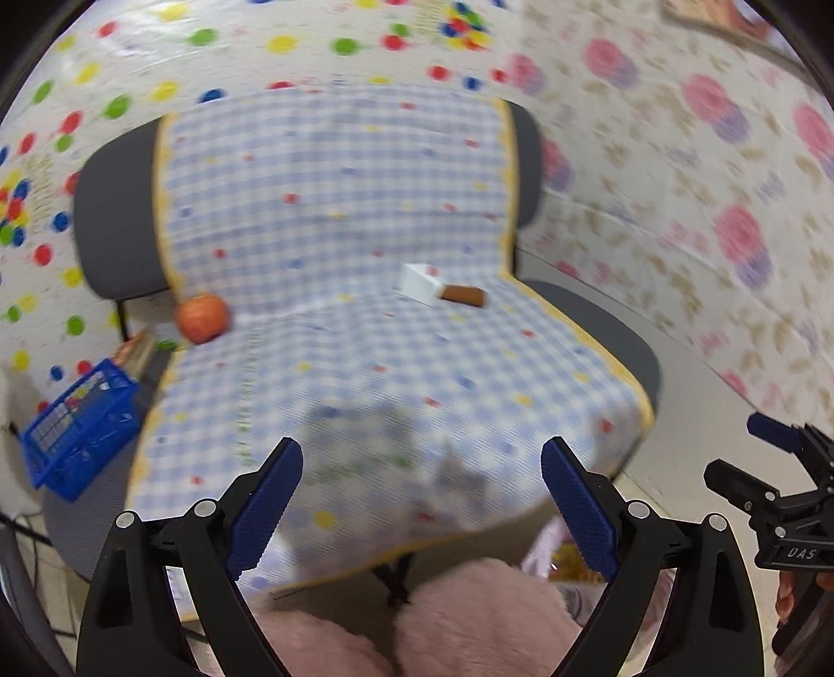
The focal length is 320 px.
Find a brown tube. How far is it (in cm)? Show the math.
Pixel: (464, 296)
Edge pixels: (442, 290), (486, 299)
Span in pixels = √((486 - 442)² + (299 - 290)²) = 45 px
Actual span ≈ 6.8 cm
Depth = focal length × actual span / span in pixels = 320 × 6.8 / 45 = 48.4 cm
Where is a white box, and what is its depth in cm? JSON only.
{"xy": [417, 284], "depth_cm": 49.0}
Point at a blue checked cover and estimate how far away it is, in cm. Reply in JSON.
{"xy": [365, 354], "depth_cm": 35.0}
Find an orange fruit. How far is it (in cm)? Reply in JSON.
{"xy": [202, 319], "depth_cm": 36.2}
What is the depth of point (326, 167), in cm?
38.1
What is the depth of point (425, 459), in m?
0.247
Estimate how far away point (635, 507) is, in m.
0.065
